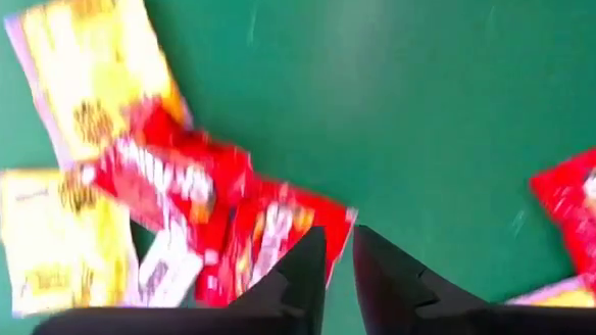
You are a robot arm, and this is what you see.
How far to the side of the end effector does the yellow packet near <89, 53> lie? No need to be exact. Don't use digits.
Five inches to the left.
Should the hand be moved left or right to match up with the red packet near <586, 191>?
Right.
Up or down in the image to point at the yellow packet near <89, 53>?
Up.
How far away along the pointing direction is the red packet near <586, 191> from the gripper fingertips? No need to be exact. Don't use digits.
Three inches.
